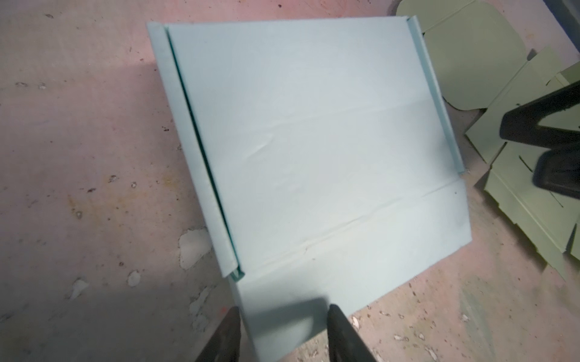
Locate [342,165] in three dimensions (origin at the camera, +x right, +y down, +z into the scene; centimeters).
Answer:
(3.1, -1.5, 10.4)

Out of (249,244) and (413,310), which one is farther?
(413,310)

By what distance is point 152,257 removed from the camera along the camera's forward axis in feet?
0.365

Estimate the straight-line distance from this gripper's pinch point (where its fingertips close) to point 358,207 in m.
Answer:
0.061

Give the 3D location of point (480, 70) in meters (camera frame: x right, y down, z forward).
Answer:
(0.229, -0.138, 0.235)

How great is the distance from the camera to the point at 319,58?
0.108 meters

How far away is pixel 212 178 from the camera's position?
85 mm

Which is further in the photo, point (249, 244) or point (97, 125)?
point (97, 125)

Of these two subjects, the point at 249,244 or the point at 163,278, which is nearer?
the point at 249,244

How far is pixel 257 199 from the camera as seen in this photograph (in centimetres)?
8.8

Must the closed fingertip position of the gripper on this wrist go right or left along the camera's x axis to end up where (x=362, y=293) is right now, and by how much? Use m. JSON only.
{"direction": "right", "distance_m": 0.041}

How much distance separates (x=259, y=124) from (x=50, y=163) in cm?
11.7

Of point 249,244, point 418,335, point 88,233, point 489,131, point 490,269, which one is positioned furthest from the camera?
point 489,131

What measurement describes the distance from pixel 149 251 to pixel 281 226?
0.253 feet

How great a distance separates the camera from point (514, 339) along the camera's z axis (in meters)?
0.160

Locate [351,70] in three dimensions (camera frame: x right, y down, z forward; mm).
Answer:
(39, -67, 114)

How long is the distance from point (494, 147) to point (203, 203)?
0.937 ft

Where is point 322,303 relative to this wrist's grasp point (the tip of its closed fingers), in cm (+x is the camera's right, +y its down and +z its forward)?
(1.9, -0.5, 0.1)

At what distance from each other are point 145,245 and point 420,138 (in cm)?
16.9

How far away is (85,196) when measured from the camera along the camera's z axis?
0.361 feet

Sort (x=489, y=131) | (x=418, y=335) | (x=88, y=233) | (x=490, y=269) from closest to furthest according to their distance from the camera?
(x=88, y=233) → (x=418, y=335) → (x=490, y=269) → (x=489, y=131)

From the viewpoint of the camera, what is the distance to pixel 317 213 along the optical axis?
0.096 m

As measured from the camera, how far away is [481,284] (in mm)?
165

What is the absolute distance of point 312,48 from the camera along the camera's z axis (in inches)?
4.24

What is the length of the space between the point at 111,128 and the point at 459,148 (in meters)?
0.285

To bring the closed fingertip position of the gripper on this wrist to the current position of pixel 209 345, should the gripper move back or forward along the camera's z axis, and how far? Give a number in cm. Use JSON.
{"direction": "back", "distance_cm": 2.4}
